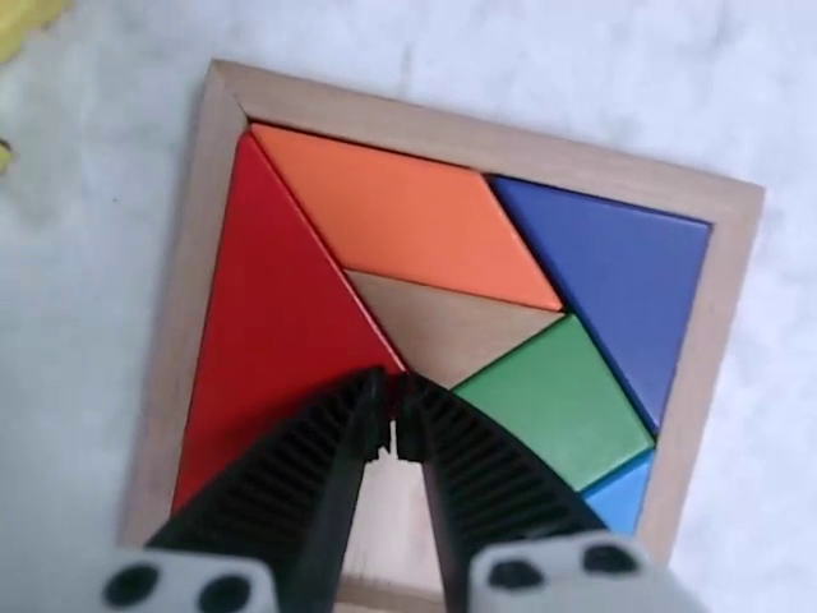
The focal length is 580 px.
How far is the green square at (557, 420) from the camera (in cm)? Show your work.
Real span ~ 3.5 cm
Edge pixels: (513, 351), (597, 482)
Span in pixels = sqrt((597 - 513)**2 + (482 - 351)**2) = 156 px
Depth = focal length * real span / span in pixels = 580 * 3.5 / 156 = 13.0 cm
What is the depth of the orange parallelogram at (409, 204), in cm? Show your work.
Real span ~ 2.5 cm
Edge pixels: (394, 278), (419, 159)
Span in pixels = sqrt((419 - 394)**2 + (278 - 159)**2) = 122 px
Depth = focal length * real span / span in pixels = 580 * 2.5 / 122 = 11.9 cm
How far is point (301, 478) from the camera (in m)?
0.093
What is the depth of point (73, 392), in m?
0.135
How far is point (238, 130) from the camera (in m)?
0.121
